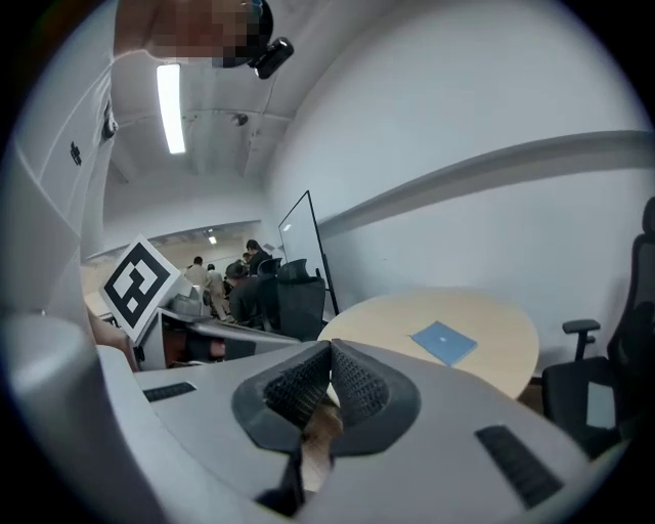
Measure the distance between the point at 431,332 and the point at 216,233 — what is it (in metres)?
5.275

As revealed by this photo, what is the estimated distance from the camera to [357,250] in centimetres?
161.4

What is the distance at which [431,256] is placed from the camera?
1.008 m

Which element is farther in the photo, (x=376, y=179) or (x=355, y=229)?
(x=355, y=229)

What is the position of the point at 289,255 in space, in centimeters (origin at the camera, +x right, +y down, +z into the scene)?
(-62.1, -14.3, 225.9)

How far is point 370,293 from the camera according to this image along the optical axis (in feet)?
5.307

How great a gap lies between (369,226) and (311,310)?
91.0 centimetres

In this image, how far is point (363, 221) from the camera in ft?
4.740

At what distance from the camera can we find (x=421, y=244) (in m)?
1.050

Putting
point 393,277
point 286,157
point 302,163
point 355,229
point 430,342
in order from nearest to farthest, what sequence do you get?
point 430,342, point 393,277, point 355,229, point 302,163, point 286,157

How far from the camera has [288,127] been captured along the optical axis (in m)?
1.843

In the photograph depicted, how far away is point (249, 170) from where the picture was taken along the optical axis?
9.163ft

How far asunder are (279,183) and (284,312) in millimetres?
2274

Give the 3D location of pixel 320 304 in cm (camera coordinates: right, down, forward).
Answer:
(-6.8, 27.4, 104.9)

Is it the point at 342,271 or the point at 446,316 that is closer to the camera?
the point at 446,316

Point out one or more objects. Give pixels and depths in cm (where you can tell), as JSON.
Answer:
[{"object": "table", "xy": [490, 357]}, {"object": "notebook", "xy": [443, 341], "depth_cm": 47.5}]

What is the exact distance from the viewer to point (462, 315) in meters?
0.573

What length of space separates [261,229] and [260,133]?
203.3 cm
